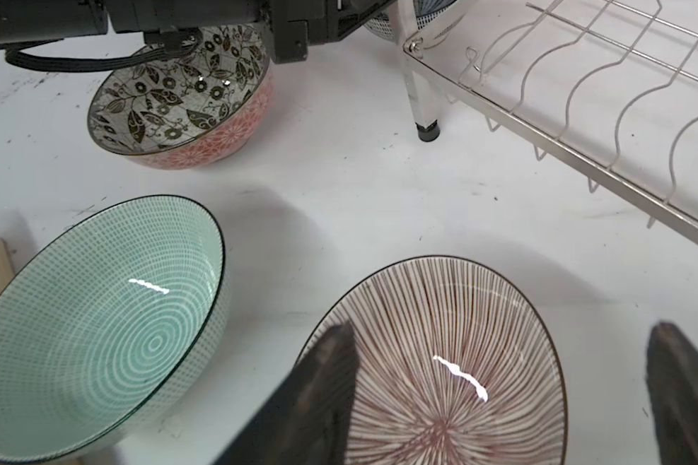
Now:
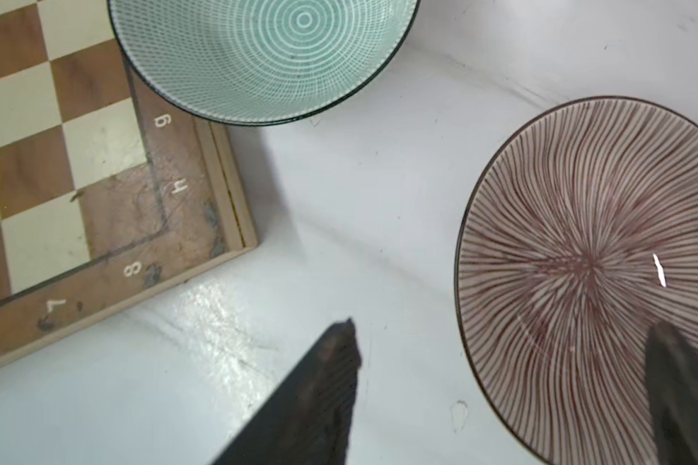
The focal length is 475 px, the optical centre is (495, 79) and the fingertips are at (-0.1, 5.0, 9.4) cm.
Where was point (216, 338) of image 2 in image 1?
out of view
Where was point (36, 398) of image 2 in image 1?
out of view
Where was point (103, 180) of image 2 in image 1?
out of view
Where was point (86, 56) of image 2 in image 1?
out of view
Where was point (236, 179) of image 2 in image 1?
out of view
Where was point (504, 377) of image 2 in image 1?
out of view
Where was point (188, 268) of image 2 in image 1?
out of view
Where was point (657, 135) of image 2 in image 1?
[438, 282]
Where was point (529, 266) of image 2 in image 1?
[386, 461]
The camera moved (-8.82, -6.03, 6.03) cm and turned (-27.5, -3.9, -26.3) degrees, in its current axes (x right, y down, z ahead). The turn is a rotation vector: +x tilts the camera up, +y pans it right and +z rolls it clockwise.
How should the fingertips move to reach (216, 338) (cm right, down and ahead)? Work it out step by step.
Match in image 1: out of view, so can't triangulate
Depth ≈ 19.7 cm
Right of the camera ≈ -11.6 cm
Down from the camera ≈ 10.1 cm
Offset = (right, down, depth) − fingertips = (-11.6, 10.1, 19.7) − (-0.1, 5.0, 9.4) = (-11.5, 5.1, 10.3) cm
Between the fingers? no
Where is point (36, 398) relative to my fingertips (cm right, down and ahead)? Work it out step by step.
Match in image 1: out of view, so can't triangulate
Depth ≈ 18.5 cm
Right of the camera ≈ -17.9 cm
Down from the camera ≈ 11.7 cm
Offset = (right, down, depth) − fingertips = (-17.9, 11.7, 18.5) − (-0.1, 5.0, 9.4) = (-17.8, 6.7, 9.1) cm
Between the fingers? no
